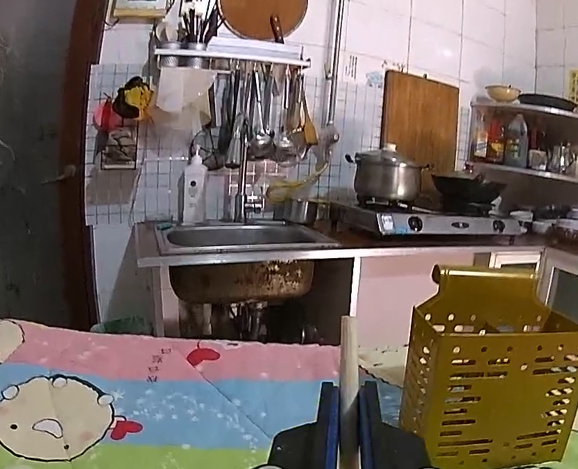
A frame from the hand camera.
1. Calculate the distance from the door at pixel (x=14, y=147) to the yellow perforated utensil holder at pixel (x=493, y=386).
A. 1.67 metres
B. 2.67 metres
A
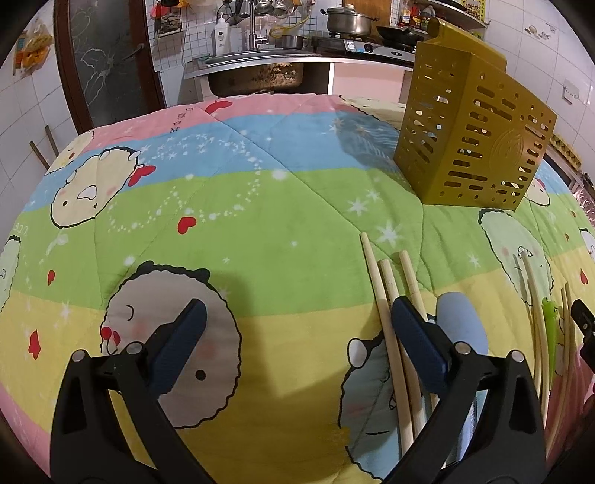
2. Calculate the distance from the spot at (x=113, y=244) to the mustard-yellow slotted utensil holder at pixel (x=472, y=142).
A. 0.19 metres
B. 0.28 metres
B
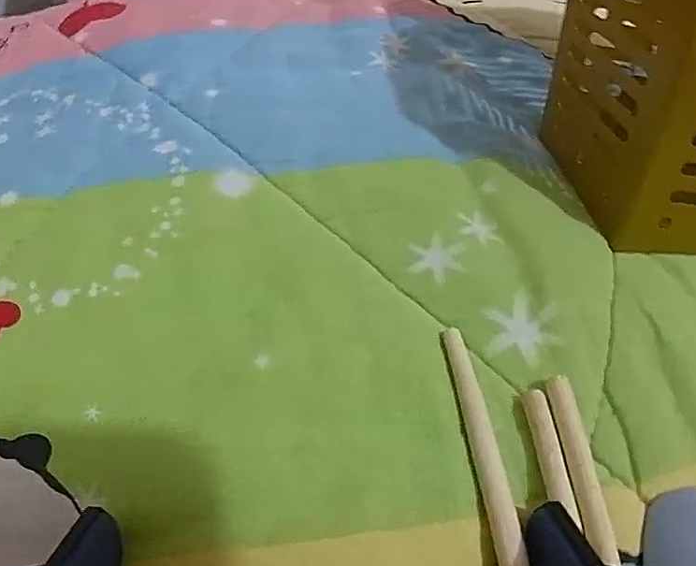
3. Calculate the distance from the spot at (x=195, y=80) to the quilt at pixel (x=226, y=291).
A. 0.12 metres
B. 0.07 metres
A
